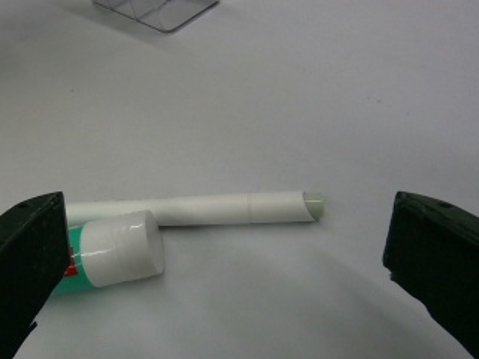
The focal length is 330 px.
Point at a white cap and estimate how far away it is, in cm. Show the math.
Pixel: (120, 241)
Edge pixels: (81, 257), (161, 240)
Apparent size = √((161 − 81)² + (257 − 240)²) = 82 px
True size ≈ 3.1 cm
Distance from the camera = focal length × true size / apparent size = 330 × 3.1 / 82 = 12.5 cm
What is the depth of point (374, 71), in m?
0.181
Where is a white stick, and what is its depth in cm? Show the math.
Pixel: (276, 207)
Edge pixels: (194, 196), (195, 225)
Apparent size = √((195 − 194)² + (225 − 196)²) = 29 px
True size ≈ 1.2 cm
Distance from the camera = focal length × true size / apparent size = 330 × 1.2 / 29 = 13.7 cm
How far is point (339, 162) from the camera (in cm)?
14.9
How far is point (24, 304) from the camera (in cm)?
6.8
